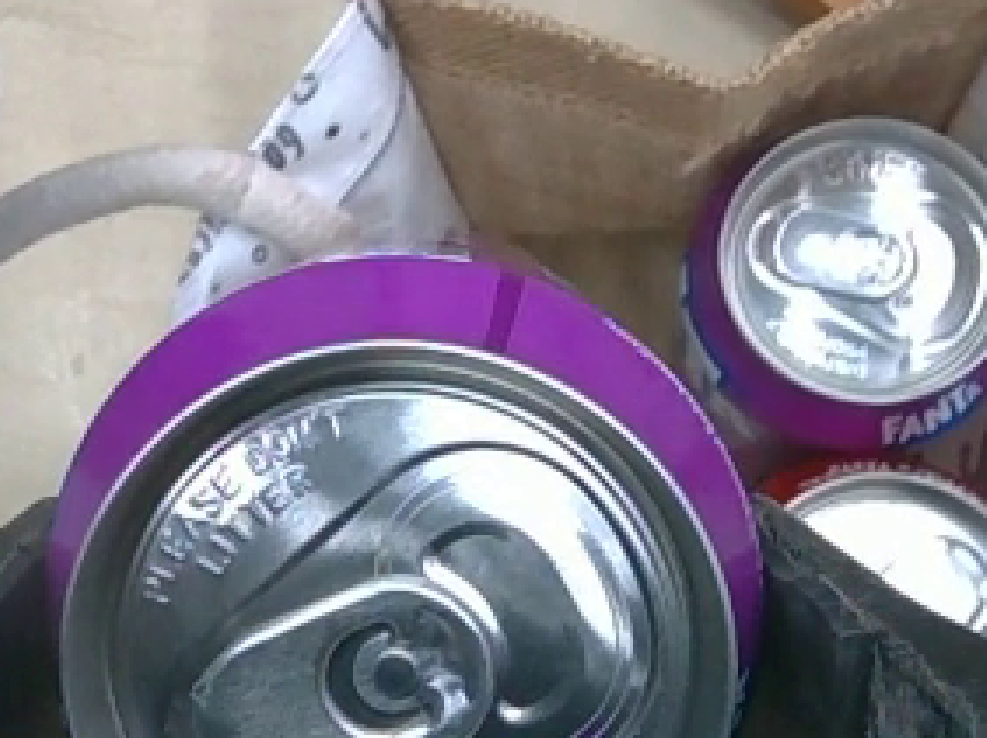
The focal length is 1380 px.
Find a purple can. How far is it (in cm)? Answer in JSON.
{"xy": [869, 274], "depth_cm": 24.9}
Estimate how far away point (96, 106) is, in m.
0.407
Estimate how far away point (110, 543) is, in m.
0.107
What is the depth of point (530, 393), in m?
0.109
